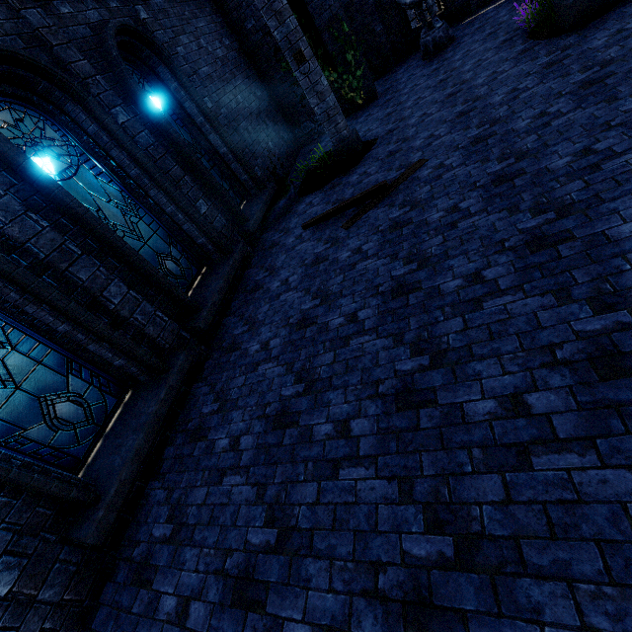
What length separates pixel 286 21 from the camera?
255 inches

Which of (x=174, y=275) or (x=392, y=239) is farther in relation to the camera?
(x=174, y=275)

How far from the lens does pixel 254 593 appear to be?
2572mm

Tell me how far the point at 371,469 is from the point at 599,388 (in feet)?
5.80

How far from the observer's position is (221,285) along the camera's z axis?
235 inches

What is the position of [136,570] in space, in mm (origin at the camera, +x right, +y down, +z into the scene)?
(-1930, 2738, 3402)

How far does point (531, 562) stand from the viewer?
1.83 m

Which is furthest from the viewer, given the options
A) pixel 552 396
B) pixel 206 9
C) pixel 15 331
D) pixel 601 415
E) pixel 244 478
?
pixel 206 9

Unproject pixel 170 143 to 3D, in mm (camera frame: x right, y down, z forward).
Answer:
(-2965, -3508, 6434)

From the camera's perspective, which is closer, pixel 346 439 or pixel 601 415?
pixel 601 415

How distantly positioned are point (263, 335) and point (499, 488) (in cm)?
370

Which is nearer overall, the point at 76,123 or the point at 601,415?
the point at 601,415

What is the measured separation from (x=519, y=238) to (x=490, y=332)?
128cm

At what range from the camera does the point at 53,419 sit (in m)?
3.92

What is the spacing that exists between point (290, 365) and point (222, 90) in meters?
8.63

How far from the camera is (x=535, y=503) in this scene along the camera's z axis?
1985 mm

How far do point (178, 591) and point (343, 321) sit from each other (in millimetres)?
3245

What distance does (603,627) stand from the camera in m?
1.55

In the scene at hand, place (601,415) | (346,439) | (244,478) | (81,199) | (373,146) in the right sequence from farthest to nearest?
1. (373,146)
2. (81,199)
3. (244,478)
4. (346,439)
5. (601,415)

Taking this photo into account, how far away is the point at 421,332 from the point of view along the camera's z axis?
3354 mm

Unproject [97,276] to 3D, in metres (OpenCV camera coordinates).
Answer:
(-3.05, -0.54, 4.40)

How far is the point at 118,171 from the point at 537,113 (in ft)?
22.8

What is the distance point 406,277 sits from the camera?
4047 millimetres
